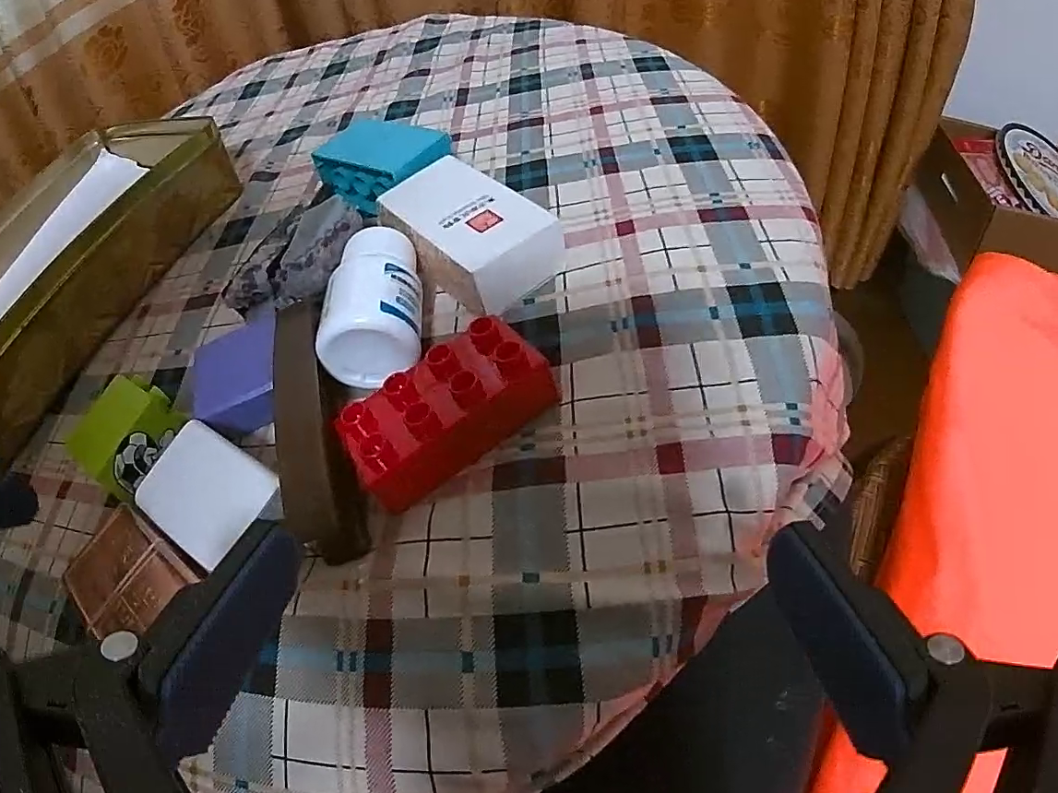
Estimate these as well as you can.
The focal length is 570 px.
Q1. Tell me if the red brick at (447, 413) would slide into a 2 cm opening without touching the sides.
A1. nope

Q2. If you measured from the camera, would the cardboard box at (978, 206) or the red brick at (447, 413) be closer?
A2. the red brick

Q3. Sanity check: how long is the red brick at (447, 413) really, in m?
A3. 0.063 m

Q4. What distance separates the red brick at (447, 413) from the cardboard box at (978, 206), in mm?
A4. 836 mm

